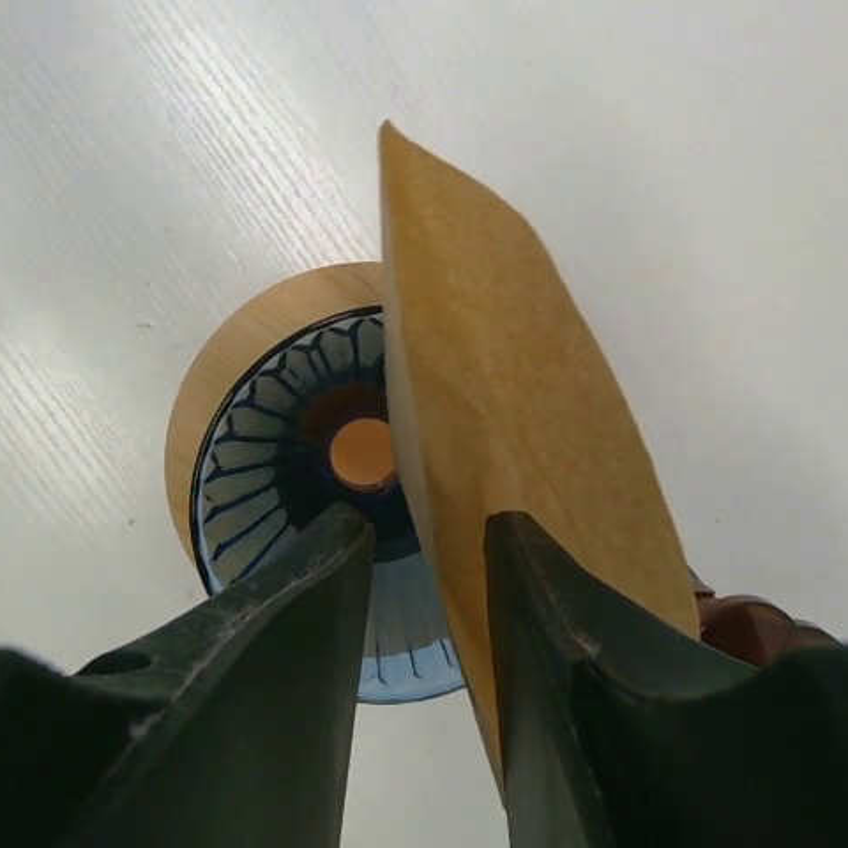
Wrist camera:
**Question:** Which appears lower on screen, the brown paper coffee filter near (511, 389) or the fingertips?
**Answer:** The fingertips

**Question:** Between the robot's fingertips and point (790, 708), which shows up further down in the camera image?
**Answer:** Point (790, 708)

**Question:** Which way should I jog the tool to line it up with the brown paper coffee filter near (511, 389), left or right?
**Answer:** Right

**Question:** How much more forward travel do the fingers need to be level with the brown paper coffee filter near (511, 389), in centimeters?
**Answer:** Around 1.4 cm

